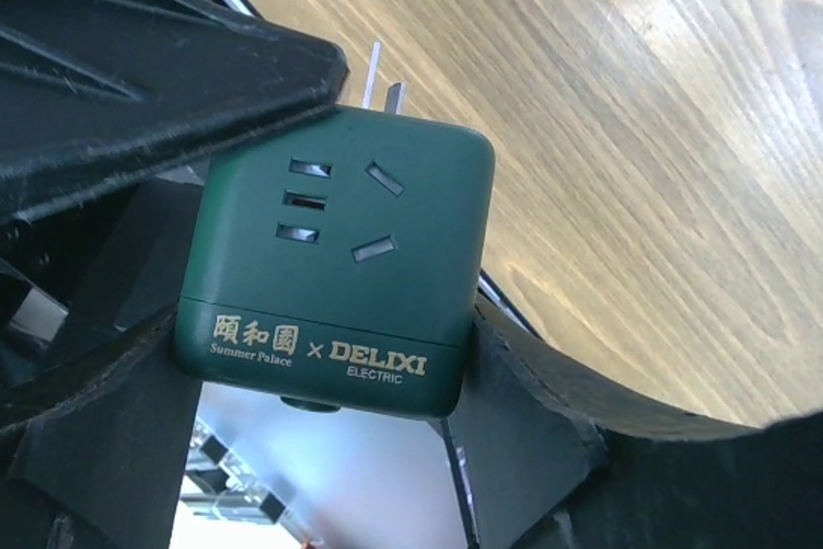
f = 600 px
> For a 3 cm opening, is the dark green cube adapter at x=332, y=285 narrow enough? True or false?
false
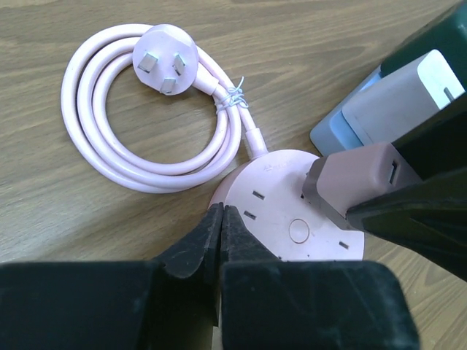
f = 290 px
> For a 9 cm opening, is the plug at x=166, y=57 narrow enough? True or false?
true
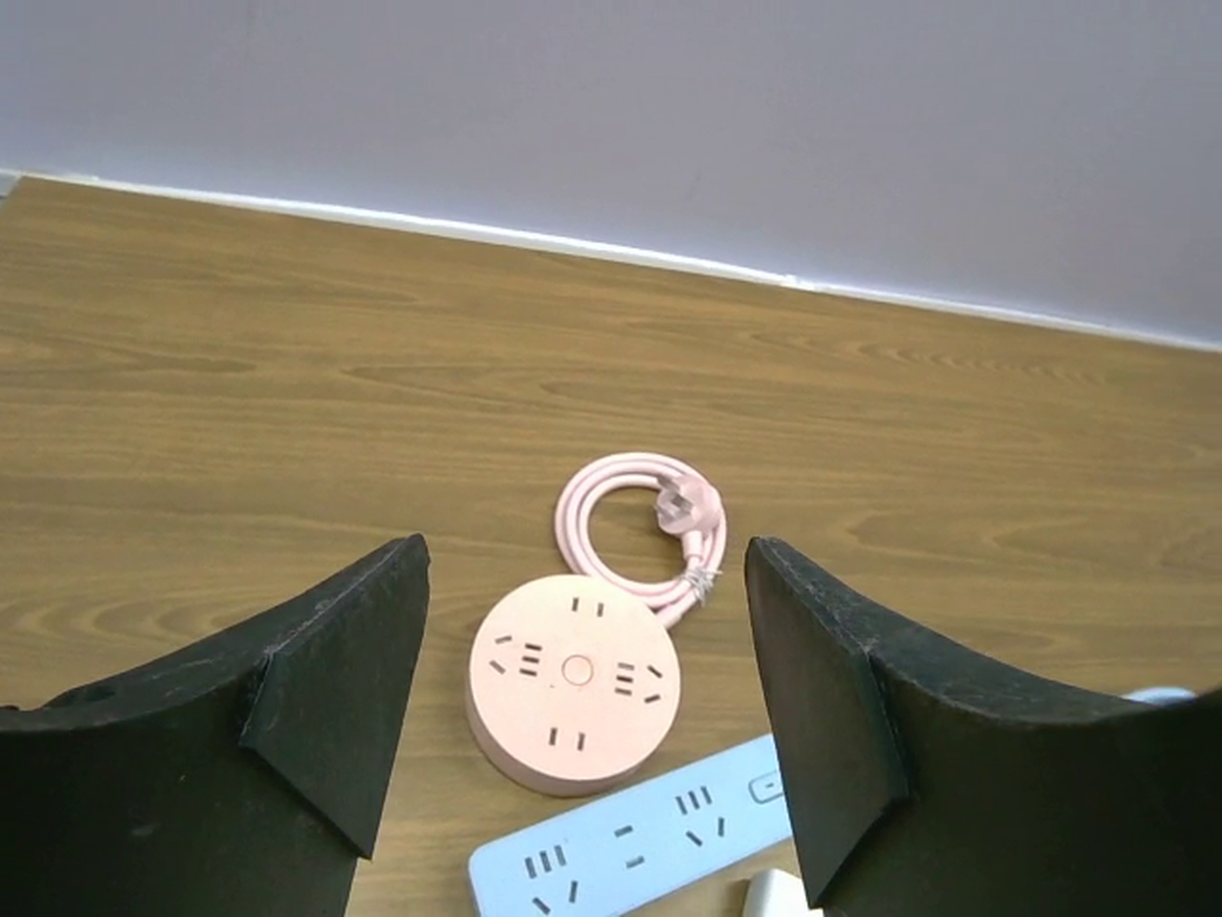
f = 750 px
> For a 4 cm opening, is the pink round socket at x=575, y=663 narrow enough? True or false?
false
